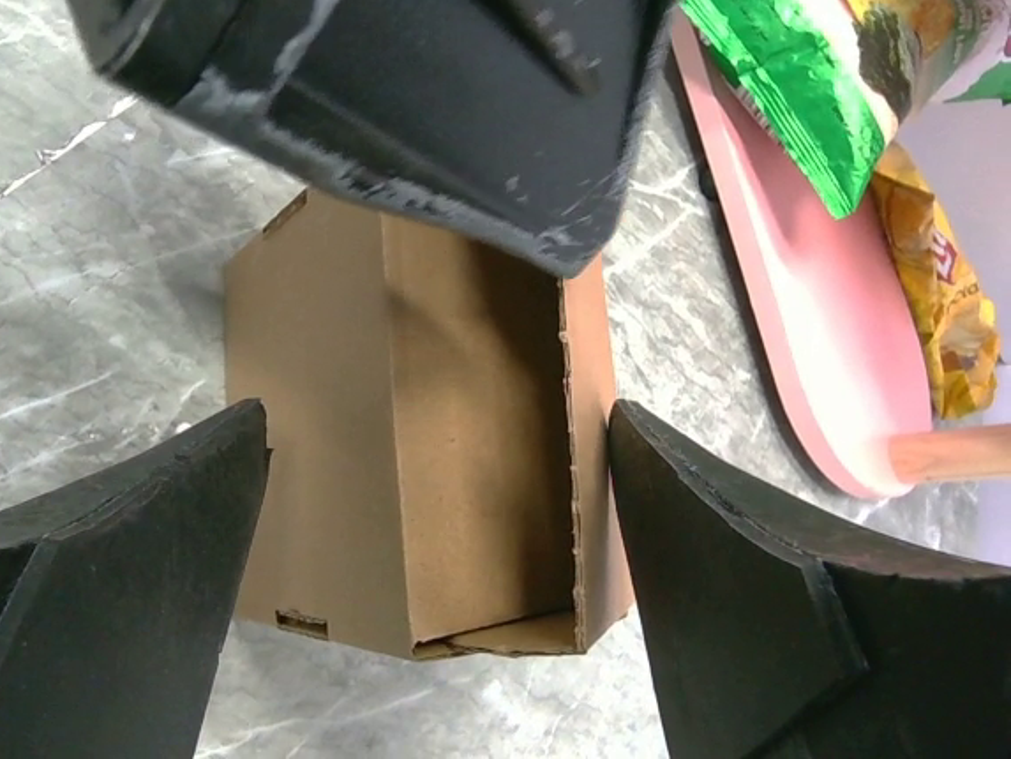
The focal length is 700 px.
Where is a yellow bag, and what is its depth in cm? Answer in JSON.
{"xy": [953, 316], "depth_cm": 52.4}
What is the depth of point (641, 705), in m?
0.292
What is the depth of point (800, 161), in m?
0.365
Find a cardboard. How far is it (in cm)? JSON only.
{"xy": [433, 378], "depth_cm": 14.2}
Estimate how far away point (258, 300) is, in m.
0.198
